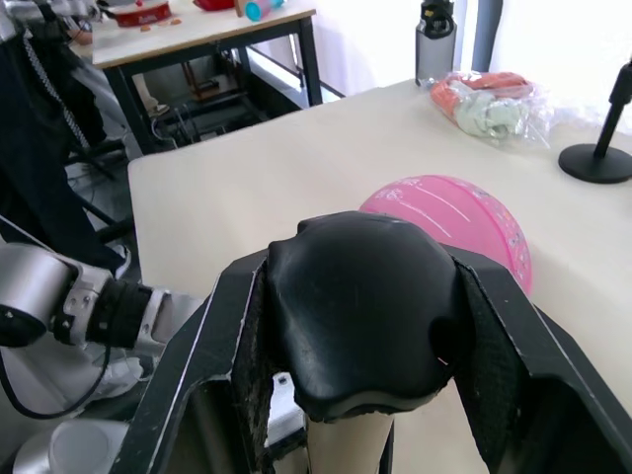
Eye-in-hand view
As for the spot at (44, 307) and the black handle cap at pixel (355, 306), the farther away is the spot at (44, 307).
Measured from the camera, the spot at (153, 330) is 338 millimeters away.
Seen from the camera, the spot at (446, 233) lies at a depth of 309 millimeters.
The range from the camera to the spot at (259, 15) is 1429 millimeters.
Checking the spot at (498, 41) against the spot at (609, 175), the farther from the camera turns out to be the spot at (498, 41).
